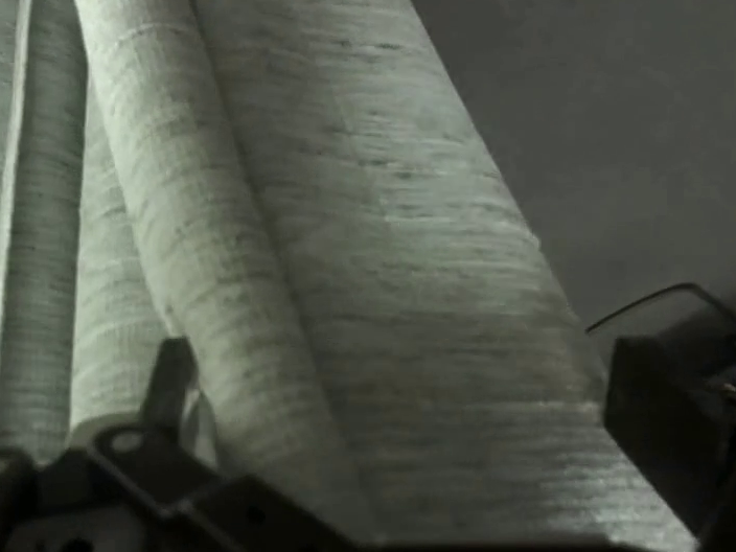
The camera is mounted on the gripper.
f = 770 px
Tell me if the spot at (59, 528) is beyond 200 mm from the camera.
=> No.
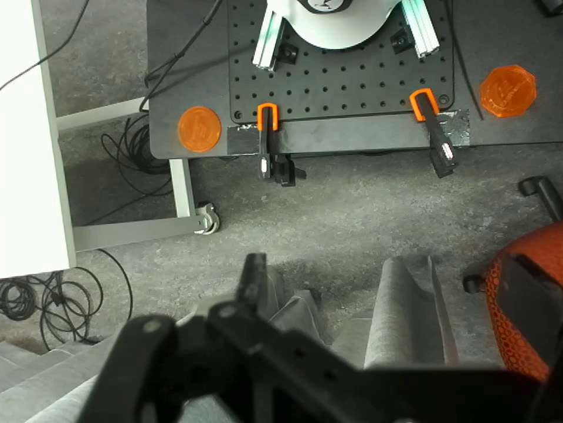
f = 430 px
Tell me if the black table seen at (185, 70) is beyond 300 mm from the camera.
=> Yes.
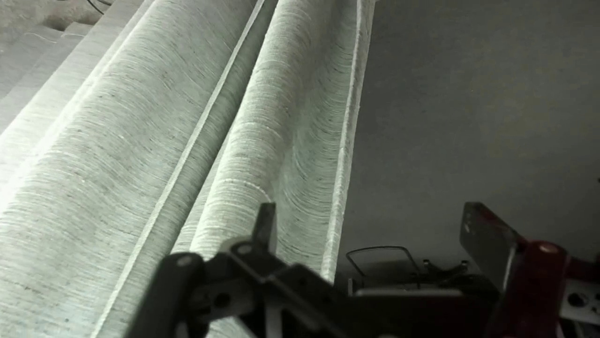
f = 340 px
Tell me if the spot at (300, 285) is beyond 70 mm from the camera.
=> Yes.
